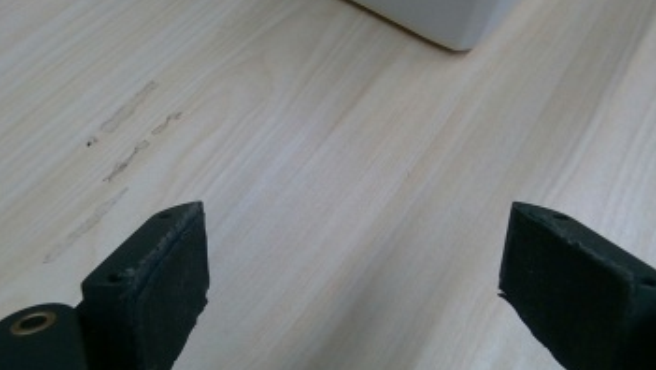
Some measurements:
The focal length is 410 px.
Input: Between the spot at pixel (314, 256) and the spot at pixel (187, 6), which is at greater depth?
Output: spot at pixel (187, 6)
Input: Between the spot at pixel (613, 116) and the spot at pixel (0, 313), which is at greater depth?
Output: spot at pixel (613, 116)
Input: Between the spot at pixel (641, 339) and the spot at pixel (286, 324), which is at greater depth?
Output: spot at pixel (286, 324)
